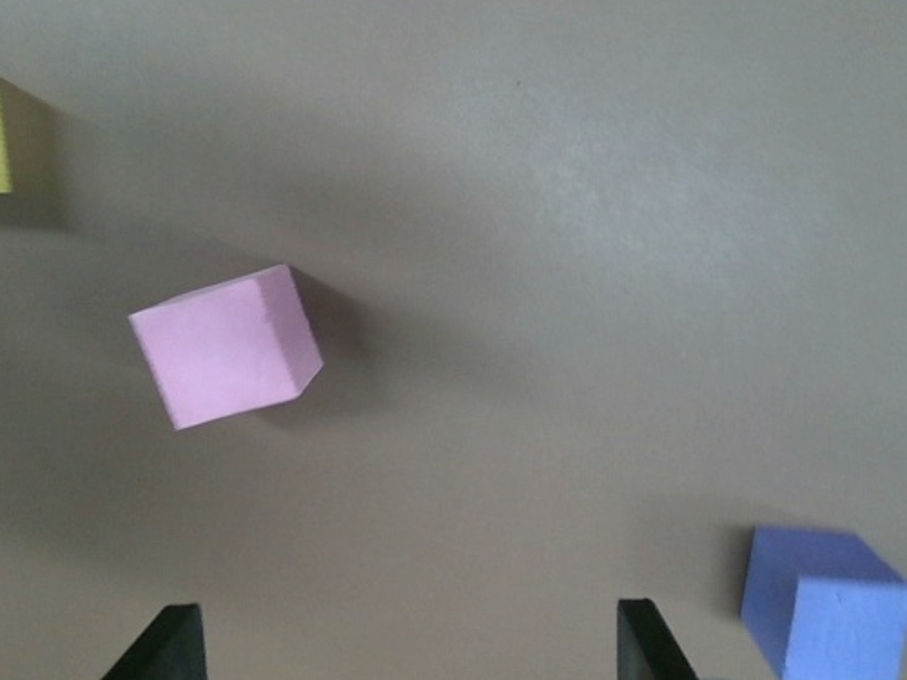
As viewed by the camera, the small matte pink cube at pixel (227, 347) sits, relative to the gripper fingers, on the left.
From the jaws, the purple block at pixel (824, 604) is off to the right as seen in the photo.
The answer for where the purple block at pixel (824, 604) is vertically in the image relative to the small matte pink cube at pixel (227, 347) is down.
